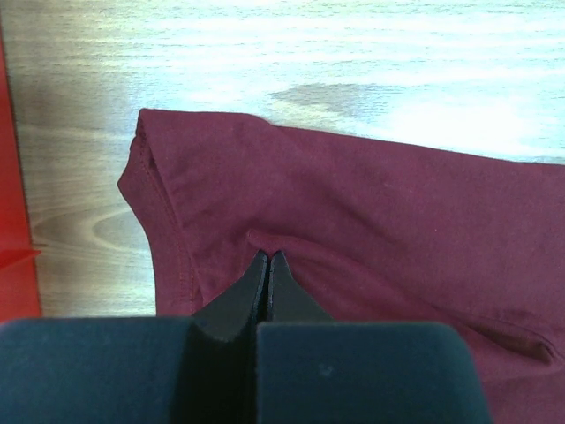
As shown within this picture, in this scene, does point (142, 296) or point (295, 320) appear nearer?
point (295, 320)

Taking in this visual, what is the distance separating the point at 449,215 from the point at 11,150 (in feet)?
0.782

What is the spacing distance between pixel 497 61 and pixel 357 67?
2.84 inches

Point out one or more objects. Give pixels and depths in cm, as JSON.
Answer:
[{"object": "maroon cloth", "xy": [397, 212], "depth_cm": 18.7}]

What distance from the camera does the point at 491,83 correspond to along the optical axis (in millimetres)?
179

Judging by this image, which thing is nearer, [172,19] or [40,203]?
[172,19]

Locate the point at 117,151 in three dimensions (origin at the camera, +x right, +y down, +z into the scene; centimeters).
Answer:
(-9.2, -3.6, 18.9)

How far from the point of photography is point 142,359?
0.103 feet

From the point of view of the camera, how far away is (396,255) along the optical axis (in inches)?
7.66

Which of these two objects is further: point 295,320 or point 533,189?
point 533,189

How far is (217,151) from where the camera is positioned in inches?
7.08

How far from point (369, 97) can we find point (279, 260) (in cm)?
10.4

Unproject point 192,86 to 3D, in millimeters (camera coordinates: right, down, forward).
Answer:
(-48, -68, 181)

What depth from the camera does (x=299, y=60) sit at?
0.582ft

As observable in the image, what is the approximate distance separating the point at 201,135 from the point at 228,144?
0.014m

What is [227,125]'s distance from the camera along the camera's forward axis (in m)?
0.178

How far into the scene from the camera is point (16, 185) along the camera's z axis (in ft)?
0.608

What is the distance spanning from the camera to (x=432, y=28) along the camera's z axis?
17.3cm
